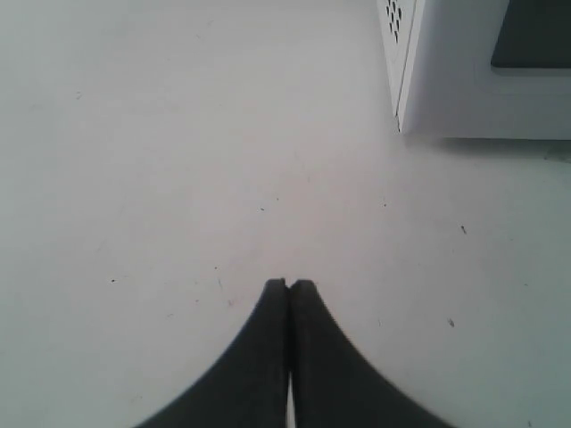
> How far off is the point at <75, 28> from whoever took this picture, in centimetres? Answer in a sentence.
The point at <75, 28> sits 56.4 cm from the camera.
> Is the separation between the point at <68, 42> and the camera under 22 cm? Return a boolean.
false
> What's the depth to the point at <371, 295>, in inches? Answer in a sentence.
The point at <371, 295> sits 9.8 in from the camera.
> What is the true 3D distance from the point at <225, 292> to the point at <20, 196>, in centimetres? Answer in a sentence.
The actual distance between the point at <225, 292> and the point at <20, 196> is close to 18.0 cm.
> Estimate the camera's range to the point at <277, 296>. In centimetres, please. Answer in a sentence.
The range from the camera to the point at <277, 296> is 10.3 cm.
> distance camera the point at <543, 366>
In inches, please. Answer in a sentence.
The point at <543, 366> lies at roughly 8.4 in from the camera.
